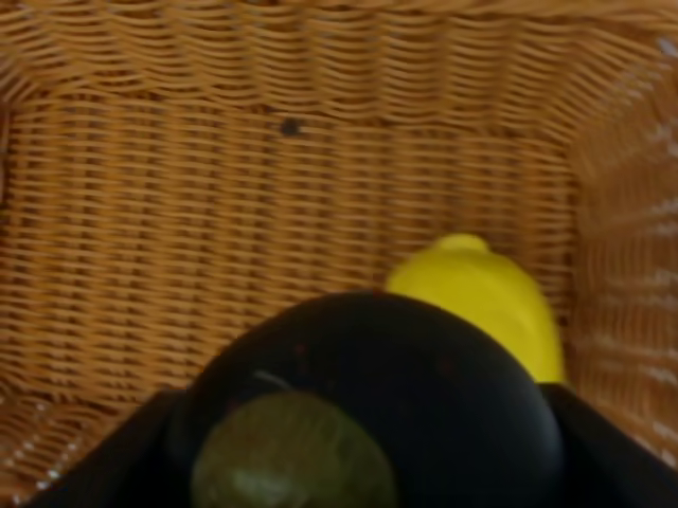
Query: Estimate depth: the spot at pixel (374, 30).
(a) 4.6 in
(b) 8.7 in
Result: (b)
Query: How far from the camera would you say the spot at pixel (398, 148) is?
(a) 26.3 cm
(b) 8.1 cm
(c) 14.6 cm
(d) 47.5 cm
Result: (a)
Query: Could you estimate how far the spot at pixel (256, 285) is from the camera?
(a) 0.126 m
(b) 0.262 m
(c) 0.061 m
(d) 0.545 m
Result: (b)
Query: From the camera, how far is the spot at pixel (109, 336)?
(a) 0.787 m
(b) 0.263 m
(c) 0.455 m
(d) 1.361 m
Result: (b)
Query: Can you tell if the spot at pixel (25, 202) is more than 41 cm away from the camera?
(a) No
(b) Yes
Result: (a)
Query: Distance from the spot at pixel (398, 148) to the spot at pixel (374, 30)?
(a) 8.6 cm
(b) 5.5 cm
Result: (b)
